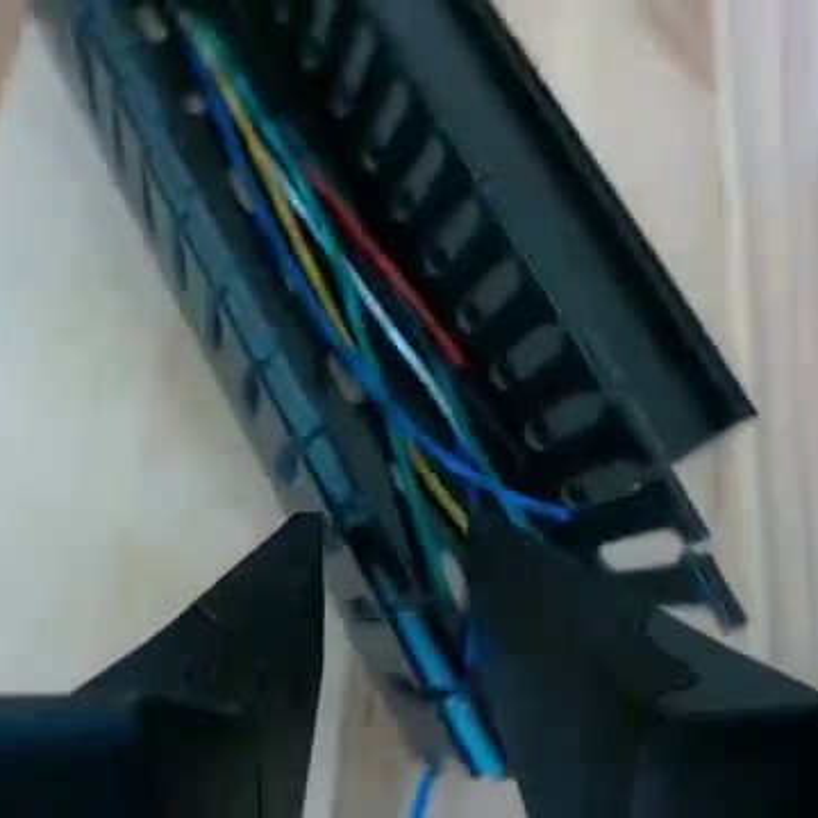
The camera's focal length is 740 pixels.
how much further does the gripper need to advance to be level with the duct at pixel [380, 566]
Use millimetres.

19 millimetres

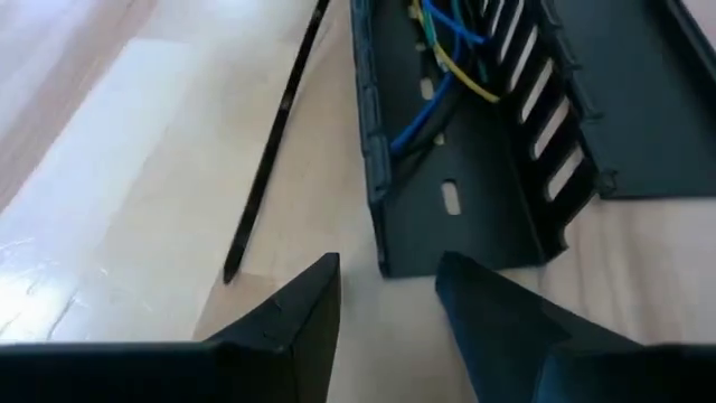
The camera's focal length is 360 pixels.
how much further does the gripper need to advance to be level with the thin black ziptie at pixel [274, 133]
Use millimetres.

40 millimetres

